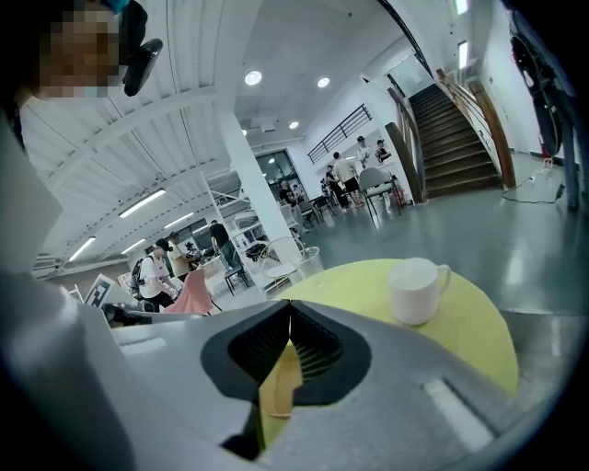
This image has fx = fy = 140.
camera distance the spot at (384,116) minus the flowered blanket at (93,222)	not in frame
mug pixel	(417,289)
